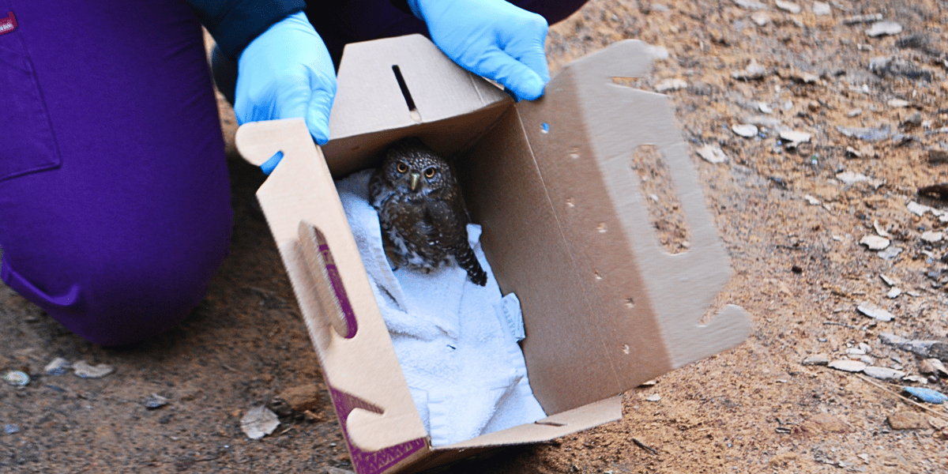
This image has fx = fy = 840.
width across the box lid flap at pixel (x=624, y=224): 119 millimeters
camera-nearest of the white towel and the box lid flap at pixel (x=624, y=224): the box lid flap
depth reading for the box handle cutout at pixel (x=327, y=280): 595 millimeters
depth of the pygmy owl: 824 millimeters
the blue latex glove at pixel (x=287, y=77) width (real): 85 millimeters
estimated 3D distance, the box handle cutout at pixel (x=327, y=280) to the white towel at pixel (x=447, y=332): 236 millimeters
